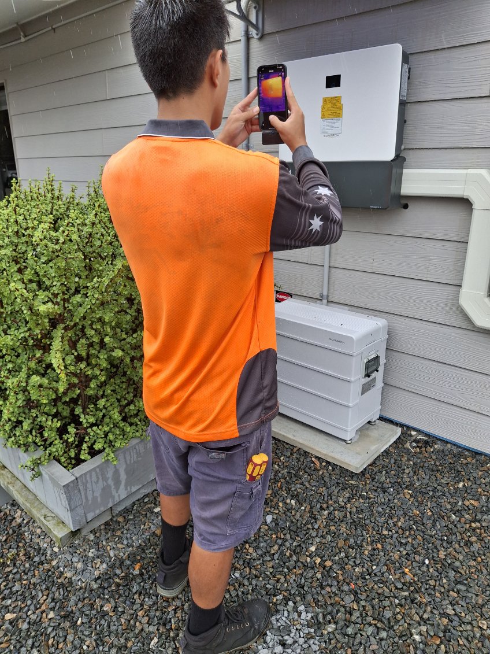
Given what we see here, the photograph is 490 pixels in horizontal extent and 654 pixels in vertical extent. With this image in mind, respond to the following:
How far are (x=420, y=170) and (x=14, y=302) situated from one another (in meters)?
2.23

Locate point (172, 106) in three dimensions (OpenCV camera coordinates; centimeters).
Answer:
(-19, -57, 119)

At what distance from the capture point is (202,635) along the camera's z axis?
5.12ft

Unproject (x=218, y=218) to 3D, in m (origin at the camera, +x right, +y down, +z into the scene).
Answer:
(-0.06, -0.26, 1.08)

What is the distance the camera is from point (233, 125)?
1473mm

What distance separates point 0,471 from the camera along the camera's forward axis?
2.55 metres

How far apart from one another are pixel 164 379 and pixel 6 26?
552 cm

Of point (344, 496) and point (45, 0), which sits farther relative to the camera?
point (45, 0)

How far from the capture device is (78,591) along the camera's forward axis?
6.23 ft

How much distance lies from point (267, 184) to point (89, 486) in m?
1.70

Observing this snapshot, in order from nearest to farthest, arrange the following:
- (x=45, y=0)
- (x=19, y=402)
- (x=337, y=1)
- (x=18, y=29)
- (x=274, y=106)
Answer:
(x=274, y=106) < (x=19, y=402) < (x=337, y=1) < (x=45, y=0) < (x=18, y=29)

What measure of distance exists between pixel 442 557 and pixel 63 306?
2.06m

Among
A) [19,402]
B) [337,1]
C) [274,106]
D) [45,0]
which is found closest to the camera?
[274,106]

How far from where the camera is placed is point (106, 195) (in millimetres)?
1247

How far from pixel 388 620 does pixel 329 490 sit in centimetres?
76

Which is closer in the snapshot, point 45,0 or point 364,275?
point 364,275

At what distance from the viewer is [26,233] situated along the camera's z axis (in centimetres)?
228

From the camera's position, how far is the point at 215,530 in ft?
4.68

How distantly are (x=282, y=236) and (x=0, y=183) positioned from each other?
22.1ft

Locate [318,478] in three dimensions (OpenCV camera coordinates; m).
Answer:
(0.41, 0.84, 2.55)

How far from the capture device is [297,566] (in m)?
2.00

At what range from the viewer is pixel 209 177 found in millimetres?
1056

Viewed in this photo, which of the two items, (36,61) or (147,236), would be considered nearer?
(147,236)
